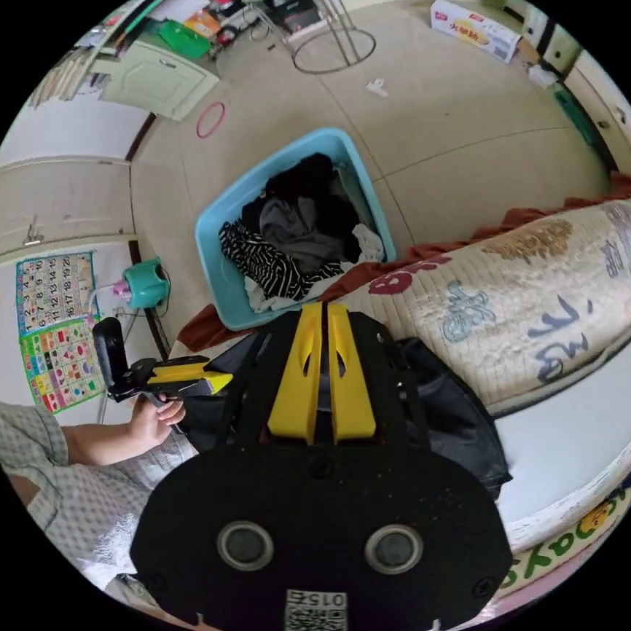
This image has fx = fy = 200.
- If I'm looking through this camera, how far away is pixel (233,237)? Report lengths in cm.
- approx. 65.3 centimetres
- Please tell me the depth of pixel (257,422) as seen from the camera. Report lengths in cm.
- approx. 6.2 centimetres
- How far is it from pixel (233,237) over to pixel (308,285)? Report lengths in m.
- approx. 0.355 metres
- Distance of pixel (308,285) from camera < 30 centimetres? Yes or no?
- no
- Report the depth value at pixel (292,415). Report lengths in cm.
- approx. 6.4 centimetres
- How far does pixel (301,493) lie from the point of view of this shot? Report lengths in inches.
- approx. 1.6 inches
